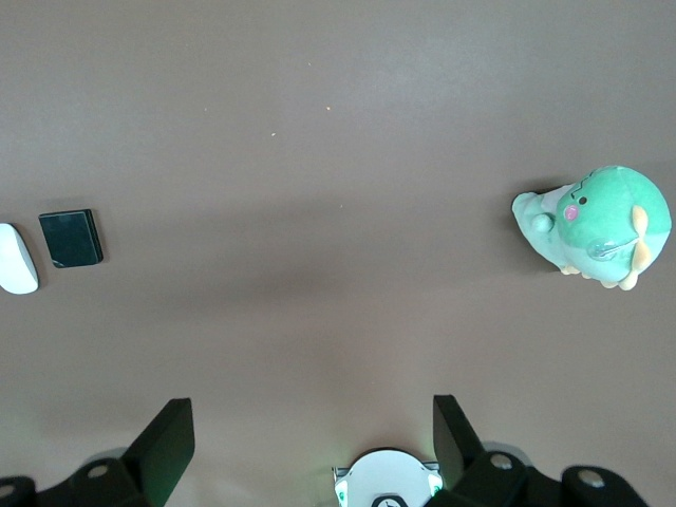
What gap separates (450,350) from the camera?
2.134 feet

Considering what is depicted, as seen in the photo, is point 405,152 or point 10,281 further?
point 10,281

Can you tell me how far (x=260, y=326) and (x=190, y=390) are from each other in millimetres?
175

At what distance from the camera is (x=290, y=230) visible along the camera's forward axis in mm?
604

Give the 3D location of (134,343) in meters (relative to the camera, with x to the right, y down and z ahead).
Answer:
(-0.338, 0.146, 0.667)

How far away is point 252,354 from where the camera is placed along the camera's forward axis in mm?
665

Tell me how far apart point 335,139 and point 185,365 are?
0.439 meters

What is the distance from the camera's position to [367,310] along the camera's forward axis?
2.086 ft

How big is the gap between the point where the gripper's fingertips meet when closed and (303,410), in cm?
56.9

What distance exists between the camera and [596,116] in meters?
0.543

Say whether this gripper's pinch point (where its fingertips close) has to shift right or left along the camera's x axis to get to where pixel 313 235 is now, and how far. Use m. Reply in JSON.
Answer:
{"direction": "left", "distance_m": 0.030}

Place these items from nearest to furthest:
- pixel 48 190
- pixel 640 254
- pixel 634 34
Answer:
pixel 640 254
pixel 634 34
pixel 48 190

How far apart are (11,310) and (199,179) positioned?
394 millimetres

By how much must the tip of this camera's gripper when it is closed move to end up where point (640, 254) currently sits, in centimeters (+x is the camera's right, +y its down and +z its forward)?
(31.4, -6.1, 24.5)

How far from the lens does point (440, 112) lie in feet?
1.805

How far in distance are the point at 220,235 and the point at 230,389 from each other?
26.7 centimetres

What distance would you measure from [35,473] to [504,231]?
0.930 m

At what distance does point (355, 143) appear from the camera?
56.5 centimetres

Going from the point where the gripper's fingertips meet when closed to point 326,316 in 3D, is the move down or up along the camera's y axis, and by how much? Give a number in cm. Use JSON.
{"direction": "down", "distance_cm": 3.6}

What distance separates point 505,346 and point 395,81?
0.433 meters

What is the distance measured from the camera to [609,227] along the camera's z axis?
0.412 metres

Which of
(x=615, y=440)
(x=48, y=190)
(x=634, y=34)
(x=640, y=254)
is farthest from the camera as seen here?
(x=615, y=440)

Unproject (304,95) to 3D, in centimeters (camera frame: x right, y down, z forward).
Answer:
(-4.8, -21.5, 55.0)

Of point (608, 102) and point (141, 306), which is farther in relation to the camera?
point (141, 306)

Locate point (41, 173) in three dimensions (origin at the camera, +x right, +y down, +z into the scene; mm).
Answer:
(-437, -119, 591)

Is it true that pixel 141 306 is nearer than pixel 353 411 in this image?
Yes

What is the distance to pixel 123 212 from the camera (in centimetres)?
60.5
